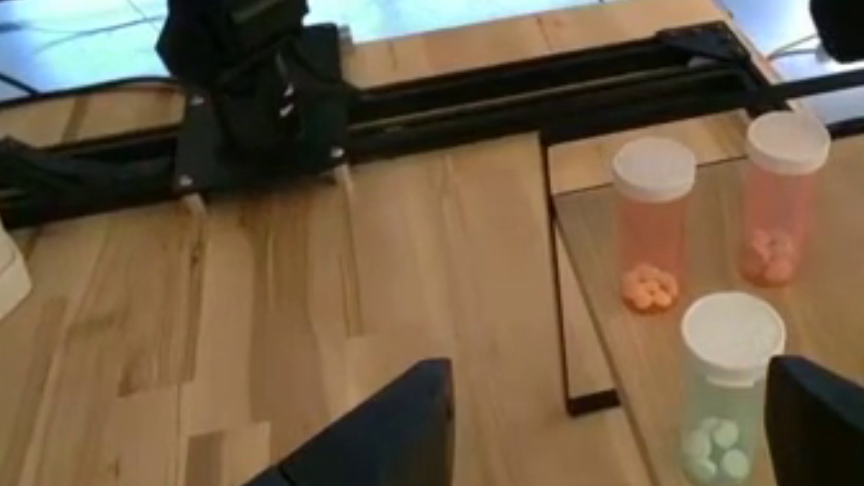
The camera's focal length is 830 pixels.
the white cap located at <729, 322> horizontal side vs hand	right
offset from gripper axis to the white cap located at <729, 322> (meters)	right 0.038 and down 0.038
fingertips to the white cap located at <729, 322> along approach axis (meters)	0.099
